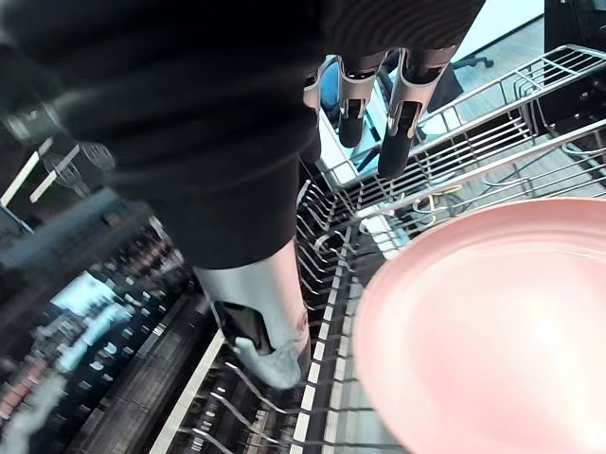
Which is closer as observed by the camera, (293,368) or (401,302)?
(293,368)

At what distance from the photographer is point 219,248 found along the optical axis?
0.241ft

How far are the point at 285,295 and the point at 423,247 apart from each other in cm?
19.3

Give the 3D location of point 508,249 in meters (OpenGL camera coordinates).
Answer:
(0.162, -0.008, -0.218)

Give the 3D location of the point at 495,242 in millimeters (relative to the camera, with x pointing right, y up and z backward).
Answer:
(157, -3, -224)

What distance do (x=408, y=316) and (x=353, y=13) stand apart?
8.41 inches

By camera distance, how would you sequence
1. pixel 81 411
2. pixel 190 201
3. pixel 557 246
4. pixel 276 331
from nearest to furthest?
1. pixel 190 201
2. pixel 276 331
3. pixel 81 411
4. pixel 557 246

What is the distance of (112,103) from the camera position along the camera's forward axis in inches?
2.01

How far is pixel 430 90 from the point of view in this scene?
4.63 inches

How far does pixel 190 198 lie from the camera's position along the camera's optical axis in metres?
0.064

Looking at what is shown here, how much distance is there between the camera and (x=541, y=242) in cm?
20.8

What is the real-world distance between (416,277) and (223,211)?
0.694 feet

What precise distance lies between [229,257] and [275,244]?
0.49 inches

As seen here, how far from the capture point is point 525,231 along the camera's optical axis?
0.705 ft

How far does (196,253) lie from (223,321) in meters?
0.026

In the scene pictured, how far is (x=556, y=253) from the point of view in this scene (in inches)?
7.85

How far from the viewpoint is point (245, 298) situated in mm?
83

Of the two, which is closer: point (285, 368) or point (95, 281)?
point (285, 368)

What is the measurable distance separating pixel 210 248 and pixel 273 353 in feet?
0.142

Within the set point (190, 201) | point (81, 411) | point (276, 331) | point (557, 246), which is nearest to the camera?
point (190, 201)

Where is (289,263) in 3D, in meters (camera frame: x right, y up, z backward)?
(-0.002, -0.007, -0.084)

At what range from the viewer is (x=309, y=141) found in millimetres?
64

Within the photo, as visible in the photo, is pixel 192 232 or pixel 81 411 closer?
pixel 192 232
